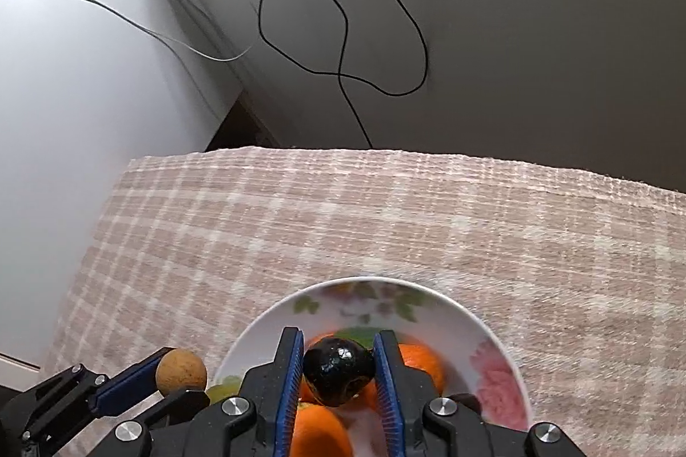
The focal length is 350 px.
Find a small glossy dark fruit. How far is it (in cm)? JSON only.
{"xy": [339, 368], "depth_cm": 11.9}
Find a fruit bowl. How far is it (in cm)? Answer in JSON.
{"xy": [352, 308], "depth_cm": 19.1}
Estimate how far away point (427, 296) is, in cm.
17.0
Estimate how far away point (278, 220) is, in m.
0.277
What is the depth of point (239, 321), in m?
0.249
